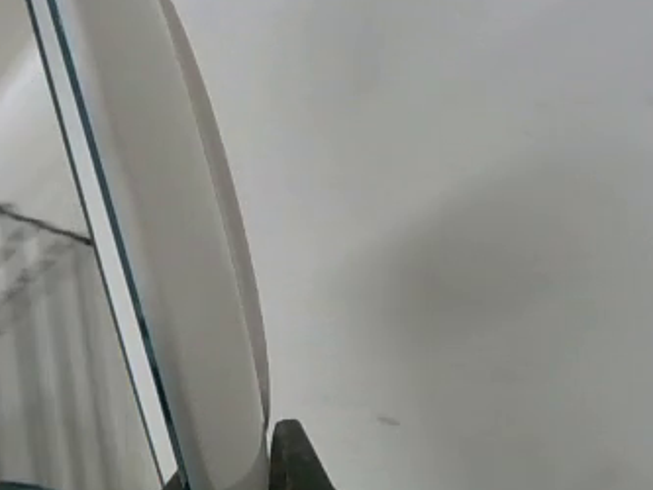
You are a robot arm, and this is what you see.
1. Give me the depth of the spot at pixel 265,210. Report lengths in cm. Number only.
42.1
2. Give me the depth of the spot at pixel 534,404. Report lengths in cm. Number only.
30.1
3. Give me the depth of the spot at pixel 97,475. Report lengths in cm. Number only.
49.4
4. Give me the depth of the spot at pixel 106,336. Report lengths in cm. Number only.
50.8
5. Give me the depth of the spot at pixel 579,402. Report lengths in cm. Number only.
28.9
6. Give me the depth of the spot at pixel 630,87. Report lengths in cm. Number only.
29.5
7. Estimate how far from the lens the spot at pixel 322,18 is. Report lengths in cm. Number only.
41.0
